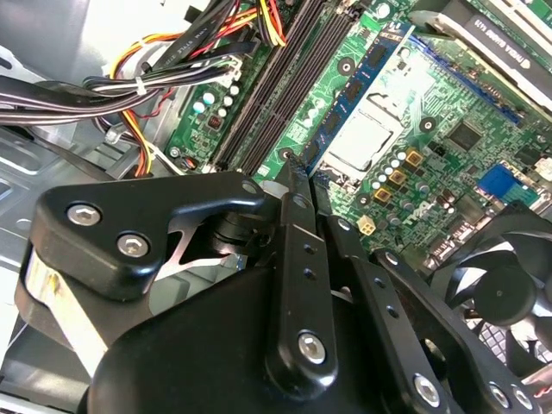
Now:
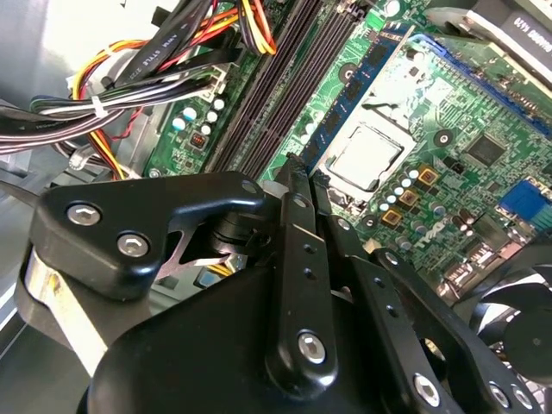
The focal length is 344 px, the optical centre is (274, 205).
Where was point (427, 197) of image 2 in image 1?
[414, 177]
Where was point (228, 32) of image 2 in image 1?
[244, 28]
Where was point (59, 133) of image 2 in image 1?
[106, 107]
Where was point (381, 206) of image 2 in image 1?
[373, 184]
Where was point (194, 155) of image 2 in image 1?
[210, 136]
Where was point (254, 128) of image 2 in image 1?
[264, 113]
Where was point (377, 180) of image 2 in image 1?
[370, 161]
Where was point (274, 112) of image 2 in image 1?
[281, 99]
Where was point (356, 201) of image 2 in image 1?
[351, 180]
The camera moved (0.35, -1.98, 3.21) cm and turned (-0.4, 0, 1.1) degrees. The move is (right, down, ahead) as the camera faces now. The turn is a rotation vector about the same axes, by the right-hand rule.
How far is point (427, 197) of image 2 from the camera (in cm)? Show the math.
In image 1: (414, 177)
Lens distortion: small
Corrected for the turn = (414, 177) rotated by (0.4, 0, -1.1) degrees = (414, 172)
Disparity in y = 172 - 197 = -25 px
Pixels from centre = 172 - 205 = -33 px
Depth = (focal length × move down - pixels from centre × move ahead) / disparity = (344 × (-1.98) - (-33) × 3.21) / (-25) = (-681.12 - (-105.93)) / (-25) = -575.19 / (-25) = 23.0 cm
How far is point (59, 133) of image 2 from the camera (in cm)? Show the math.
In image 1: (106, 107)
Lens distortion: small
Corrected for the turn = (106, 107) rotated by (0.4, 0, -1.1) degrees = (104, 108)
Disparity in x = 104 - 59 = 45 px
Pixels from centre = 104 - 274 = -170 px
Depth = (focal length × move right - pixels from centre × move ahead) / disparity = (344 × 0.35 - (-170) × 3.21) / 45 = (120.4 - (-545.7)) / 45 = 666.1 / 45 = 14.8 cm
